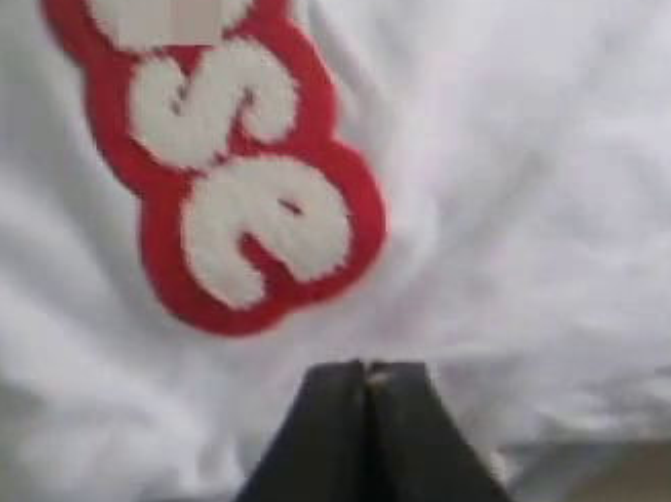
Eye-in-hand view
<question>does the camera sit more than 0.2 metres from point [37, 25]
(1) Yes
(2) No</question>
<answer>(1) Yes</answer>
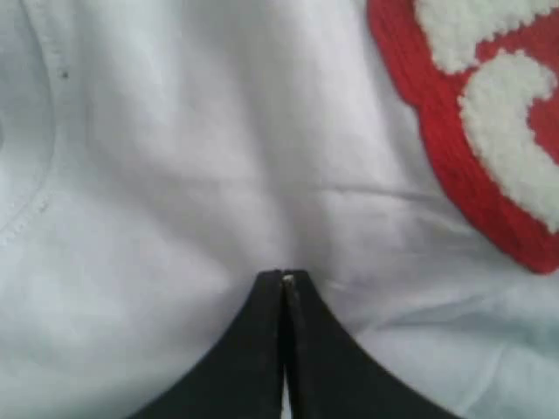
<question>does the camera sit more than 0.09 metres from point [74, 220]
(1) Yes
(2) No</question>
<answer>(1) Yes</answer>
